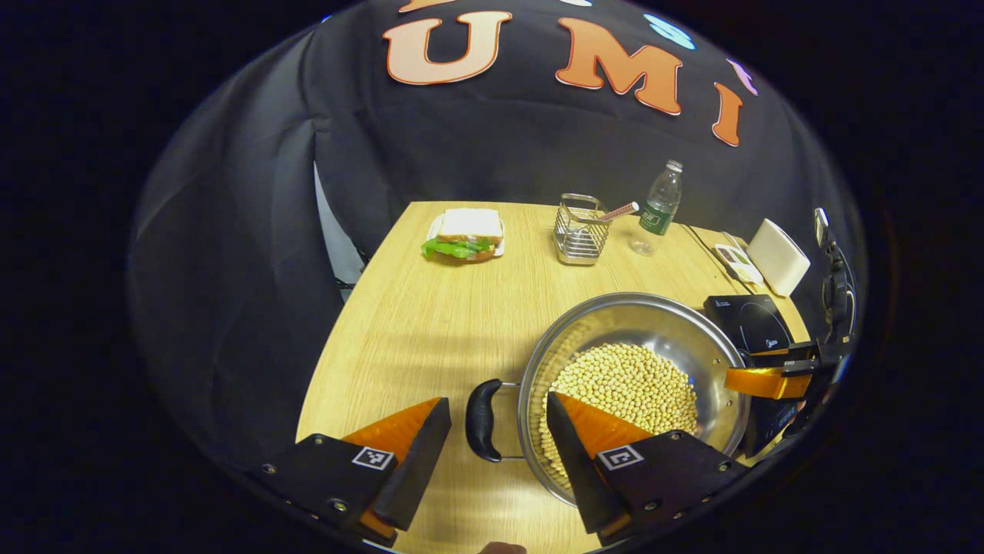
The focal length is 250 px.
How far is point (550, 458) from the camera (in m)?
0.16
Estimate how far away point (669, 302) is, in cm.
23.1
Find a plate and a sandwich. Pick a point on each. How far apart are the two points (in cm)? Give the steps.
Plate: at (500, 245), depth ≈ 41.5 cm
Sandwich: at (470, 231), depth ≈ 38.2 cm
Difference in the image plane ≈ 5.3 cm
Depth difference = 41.5 − 38.2 = 3.3 cm
Total distance = √(difference in the image plane² + depth difference²) = √(5.3² + 3.3²) = 6.2 cm
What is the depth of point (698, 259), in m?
0.42
